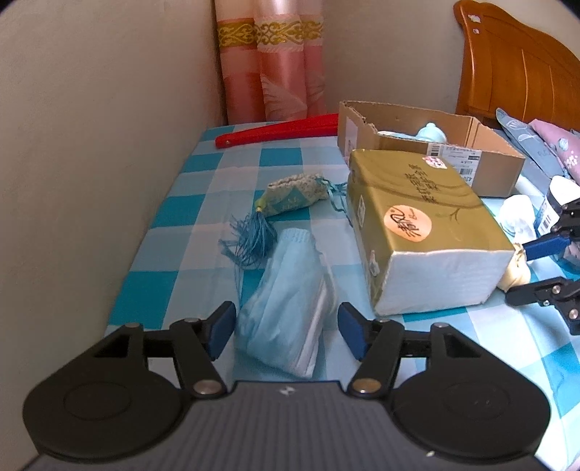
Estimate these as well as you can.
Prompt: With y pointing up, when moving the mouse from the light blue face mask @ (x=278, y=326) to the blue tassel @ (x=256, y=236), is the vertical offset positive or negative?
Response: Positive.

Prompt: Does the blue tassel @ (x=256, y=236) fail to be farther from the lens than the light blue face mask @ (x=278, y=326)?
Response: No.

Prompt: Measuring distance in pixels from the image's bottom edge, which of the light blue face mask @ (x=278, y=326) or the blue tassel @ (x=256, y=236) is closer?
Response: The light blue face mask.

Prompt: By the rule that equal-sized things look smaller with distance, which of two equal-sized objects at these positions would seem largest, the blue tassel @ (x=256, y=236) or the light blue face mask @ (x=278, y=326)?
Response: The light blue face mask.

